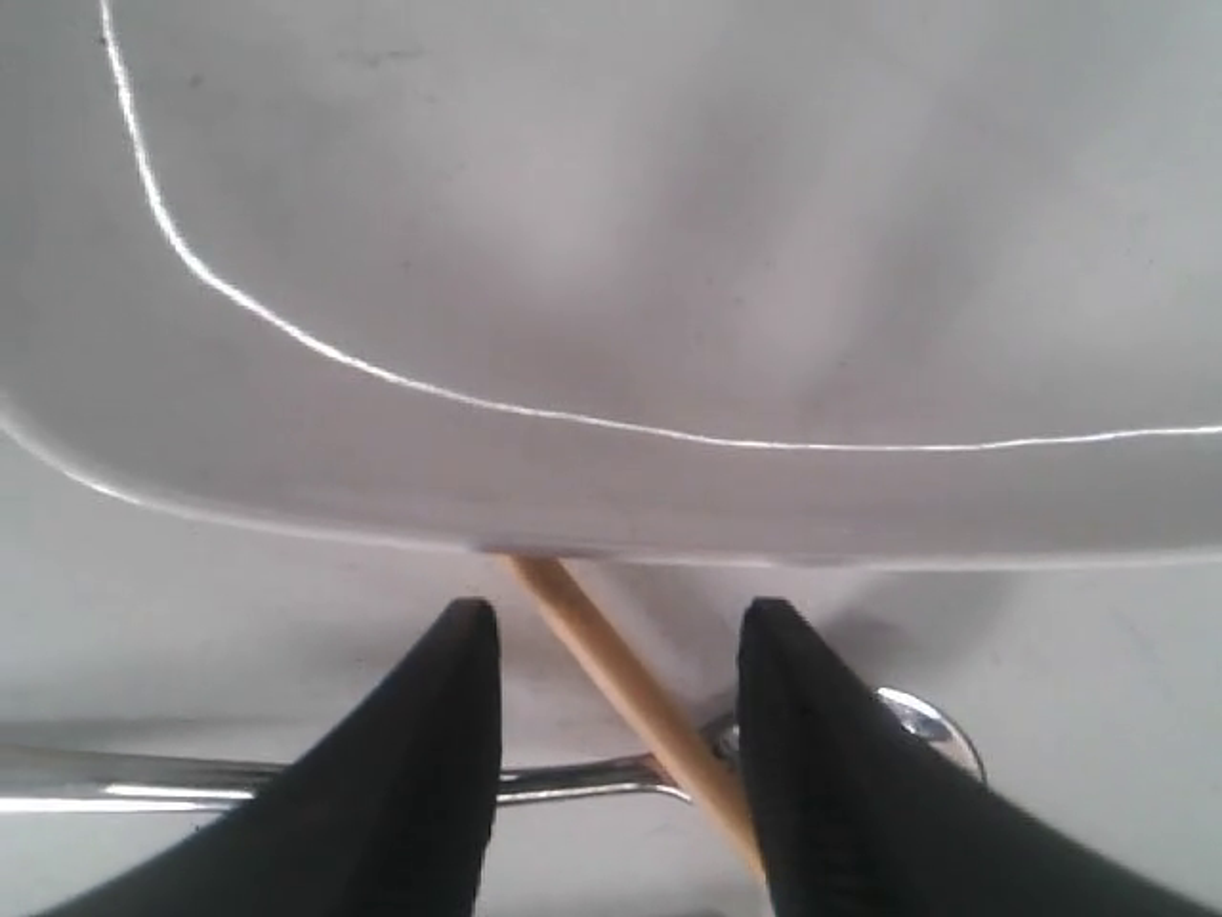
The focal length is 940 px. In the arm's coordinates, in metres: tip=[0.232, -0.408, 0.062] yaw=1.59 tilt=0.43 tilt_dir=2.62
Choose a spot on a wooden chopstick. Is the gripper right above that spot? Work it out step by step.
Wooden chopstick: pixel (640, 703)
Going straight down, the gripper lands at: (580, 625)
Offset right in the picture ≈ 0.009 m
Offset up in the picture ≈ -0.012 m
Picture right, in the arm's axes = (cos(yaw), sin(yaw)) = (cos(1.59), sin(1.59)) = (-0.019, 1.000)
Picture up, in the arm's axes = (-sin(yaw), cos(yaw)) = (-1.000, -0.019)
Move = offset right × picture right + offset up × picture up = 0.009 × (-0.019, 1.000) + (-0.012) × (-1.000, -0.019) = (0.012, 0.009) m
New position = tip + move = (0.232, -0.408) + (0.012, 0.009) = (0.244, -0.399) m
Distance to move = √(0.012² + 0.009²) = 0.015 m
Lined up (within 0.02 m)? 0.015 < 0.02, so yes
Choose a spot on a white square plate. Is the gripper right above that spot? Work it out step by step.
White square plate: pixel (669, 230)
Going straight down, the gripper lands at: (580, 625)
Offset right in the picture ≈ 0.014 m
Offset up in the picture ≈ 0.062 m
Picture right, in the arm's axes = (cos(yaw), sin(yaw)) = (cos(1.59), sin(1.59)) = (-0.019, 1.000)
Picture up, in the arm's axes = (-sin(yaw), cos(yaw)) = (-1.000, -0.019)
Move = offset right × picture right + offset up × picture up = 0.014 × (-0.019, 1.000) + 0.062 × (-1.000, -0.019) = (-0.062, 0.013) m
New position = tip + move = (0.232, -0.408) + (-0.062, 0.013) = (0.170, -0.395) m
Distance to move = √((-0.062)² + 0.013²) = 0.063 m
Lined up (within 0.02 m)? 0.063 ≥ 0.02, so no
